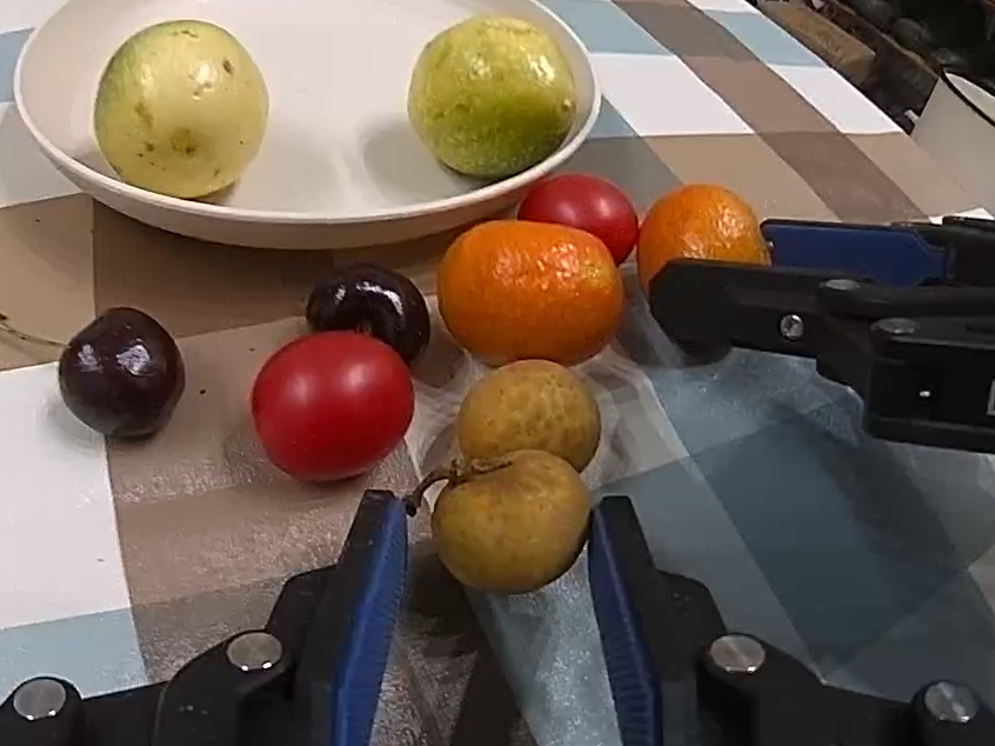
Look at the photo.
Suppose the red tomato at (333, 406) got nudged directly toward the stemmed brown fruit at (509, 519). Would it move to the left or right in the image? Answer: right
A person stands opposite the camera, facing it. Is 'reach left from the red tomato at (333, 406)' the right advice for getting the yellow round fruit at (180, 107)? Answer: no
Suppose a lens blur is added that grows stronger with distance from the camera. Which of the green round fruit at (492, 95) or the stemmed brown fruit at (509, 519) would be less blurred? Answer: the stemmed brown fruit
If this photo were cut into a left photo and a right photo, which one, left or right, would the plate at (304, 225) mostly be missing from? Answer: right
